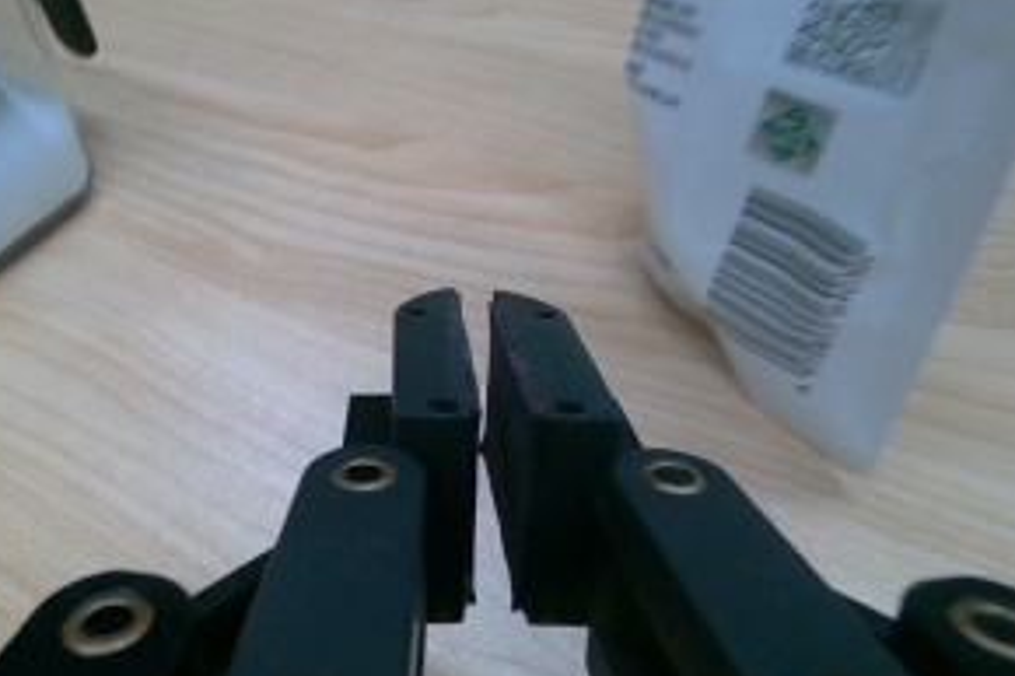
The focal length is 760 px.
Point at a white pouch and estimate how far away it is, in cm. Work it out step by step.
Position in the image: (841, 138)
Endpoints: (636, 32), (1000, 196)
Apparent size = √((1000 − 636)² + (196 − 32)²) = 399 px
True size ≈ 6.9 cm
Distance from the camera = focal length × true size ÷ apparent size = 760 × 6.9 ÷ 399 = 13.1 cm
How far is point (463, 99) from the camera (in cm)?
25.3
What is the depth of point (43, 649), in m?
0.05
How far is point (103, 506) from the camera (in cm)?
14.8
